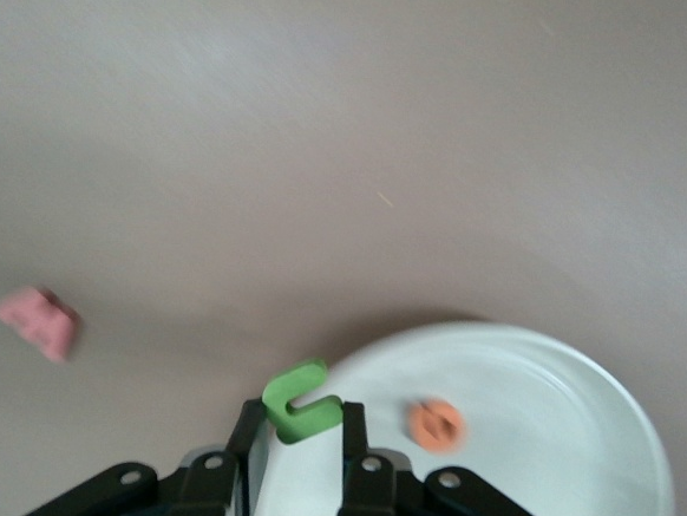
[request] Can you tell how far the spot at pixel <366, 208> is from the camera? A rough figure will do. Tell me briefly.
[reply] The distance between the lens and the spot at pixel <366, 208> is 22 centimeters.
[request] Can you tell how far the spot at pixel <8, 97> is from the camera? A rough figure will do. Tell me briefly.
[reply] The distance between the lens and the spot at pixel <8, 97> is 21 centimeters.
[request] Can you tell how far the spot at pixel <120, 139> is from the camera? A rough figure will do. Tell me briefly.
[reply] The distance between the lens and the spot at pixel <120, 139> is 22 centimeters.
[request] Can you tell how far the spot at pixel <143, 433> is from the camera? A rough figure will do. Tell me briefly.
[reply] The distance between the lens and the spot at pixel <143, 433> is 24 centimeters.
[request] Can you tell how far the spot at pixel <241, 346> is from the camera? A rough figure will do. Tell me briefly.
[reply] The distance between the lens and the spot at pixel <241, 346> is 23 centimeters.
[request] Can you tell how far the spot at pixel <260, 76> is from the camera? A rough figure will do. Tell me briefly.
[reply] The distance between the lens and the spot at pixel <260, 76> is 21 centimeters.
